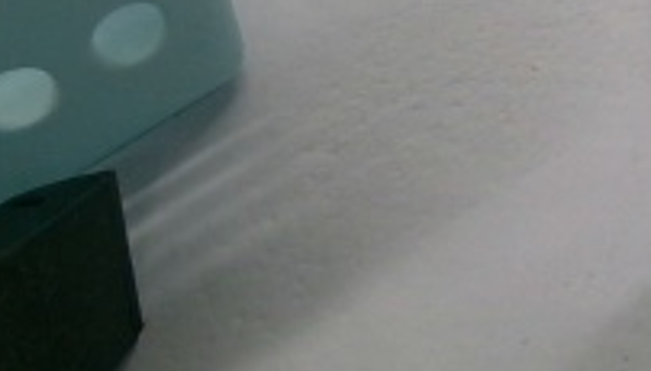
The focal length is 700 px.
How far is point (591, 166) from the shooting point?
100mm

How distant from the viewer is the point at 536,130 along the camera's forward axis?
4.08 inches

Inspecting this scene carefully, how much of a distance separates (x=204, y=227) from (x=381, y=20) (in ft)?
0.14

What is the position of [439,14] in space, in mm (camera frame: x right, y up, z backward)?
(19, 28, -115)

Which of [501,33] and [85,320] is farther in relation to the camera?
[501,33]

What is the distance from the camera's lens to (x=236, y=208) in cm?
10.2

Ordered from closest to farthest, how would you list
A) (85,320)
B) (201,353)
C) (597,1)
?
(85,320), (201,353), (597,1)

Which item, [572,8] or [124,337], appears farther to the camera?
[572,8]

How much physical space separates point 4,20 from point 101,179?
0.064ft

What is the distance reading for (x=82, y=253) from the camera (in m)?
0.07

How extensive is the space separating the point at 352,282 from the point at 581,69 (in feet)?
0.17

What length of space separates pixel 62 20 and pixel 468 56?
0.06 m

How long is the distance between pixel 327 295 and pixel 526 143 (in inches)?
1.48

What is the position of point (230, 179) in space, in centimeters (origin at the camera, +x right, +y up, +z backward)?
(-1.3, 0.1, -10.5)

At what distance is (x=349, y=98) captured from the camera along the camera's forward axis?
10.9 centimetres

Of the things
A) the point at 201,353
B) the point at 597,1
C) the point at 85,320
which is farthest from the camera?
the point at 597,1

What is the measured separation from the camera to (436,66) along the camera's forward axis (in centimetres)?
11.0

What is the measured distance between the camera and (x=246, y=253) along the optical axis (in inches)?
3.90

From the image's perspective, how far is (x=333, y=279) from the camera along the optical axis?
0.315 feet

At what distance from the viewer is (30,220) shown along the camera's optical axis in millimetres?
71

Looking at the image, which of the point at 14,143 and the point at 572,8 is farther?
the point at 572,8

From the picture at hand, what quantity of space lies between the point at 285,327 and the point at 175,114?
3.7 centimetres

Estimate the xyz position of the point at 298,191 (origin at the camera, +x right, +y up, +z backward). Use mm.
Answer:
(-4, -1, -103)
